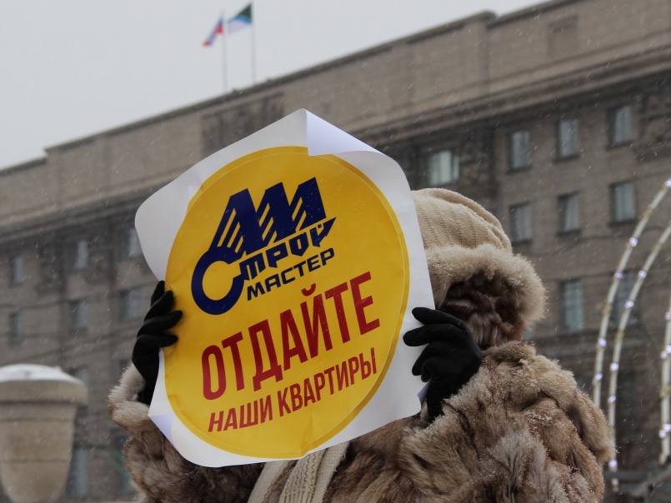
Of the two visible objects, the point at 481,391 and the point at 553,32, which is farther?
the point at 553,32

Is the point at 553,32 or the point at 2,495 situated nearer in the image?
the point at 553,32

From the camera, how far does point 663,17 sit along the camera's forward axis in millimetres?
32903

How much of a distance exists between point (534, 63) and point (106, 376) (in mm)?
19620

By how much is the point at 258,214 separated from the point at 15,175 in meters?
49.4

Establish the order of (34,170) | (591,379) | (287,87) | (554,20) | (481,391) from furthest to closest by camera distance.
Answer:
(34,170) → (287,87) → (554,20) → (591,379) → (481,391)

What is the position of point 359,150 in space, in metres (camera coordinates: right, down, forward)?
(0.05, -0.19, 2.38)

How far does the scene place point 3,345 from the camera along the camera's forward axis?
164ft

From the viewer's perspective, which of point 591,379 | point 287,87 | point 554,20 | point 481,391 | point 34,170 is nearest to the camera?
point 481,391

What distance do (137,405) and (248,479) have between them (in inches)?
11.8

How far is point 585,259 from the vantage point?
3294 centimetres

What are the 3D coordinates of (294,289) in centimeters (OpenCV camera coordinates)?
(-8, 8, 246)

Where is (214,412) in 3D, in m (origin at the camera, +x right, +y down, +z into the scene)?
(-0.25, 0.33, 2.51)

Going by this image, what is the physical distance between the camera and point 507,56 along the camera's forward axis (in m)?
35.9

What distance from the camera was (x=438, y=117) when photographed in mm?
36700

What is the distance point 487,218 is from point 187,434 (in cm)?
83

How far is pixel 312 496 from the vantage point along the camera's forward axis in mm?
2521

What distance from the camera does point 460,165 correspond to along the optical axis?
37.0m

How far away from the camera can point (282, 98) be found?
4084 cm

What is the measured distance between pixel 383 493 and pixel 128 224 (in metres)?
44.4

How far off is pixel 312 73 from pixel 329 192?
38.0 m

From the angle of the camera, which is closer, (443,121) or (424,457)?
(424,457)

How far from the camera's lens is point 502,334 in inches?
99.1
